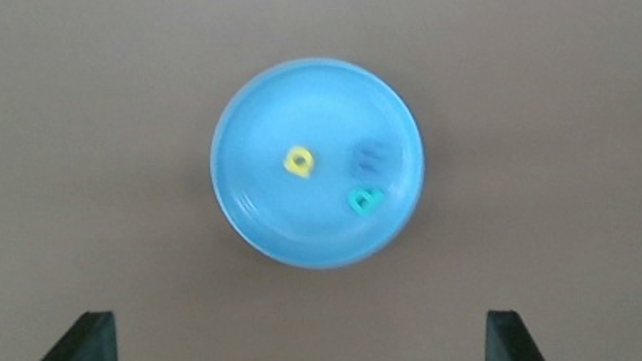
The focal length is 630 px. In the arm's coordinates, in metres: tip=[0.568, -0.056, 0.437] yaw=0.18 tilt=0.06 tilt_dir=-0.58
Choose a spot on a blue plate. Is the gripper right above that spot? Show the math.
Blue plate: pixel (317, 149)
Going straight down, the gripper lands at: (313, 96)
Offset right in the image ≈ 0.003 m
Offset up in the image ≈ -0.052 m
Image right, in the arm's axes = (cos(yaw), sin(yaw)) = (cos(0.18), sin(0.18)) = (0.984, 0.179)
Image up, in the arm's axes = (-sin(yaw), cos(yaw)) = (-0.179, 0.984)
Move = offset right · image right + offset up · image up = 0.003 · (0.984, 0.179) + (-0.052) · (-0.179, 0.984) = (0.012, -0.051) m
Target = tip + move = (0.568, -0.056) + (0.012, -0.051) = (0.580, -0.107) m
Distance to move = √(0.012² + (-0.051)²) = 0.052 m
Lined up (within 0.02 m)? 0.052 ≥ 0.02, so no
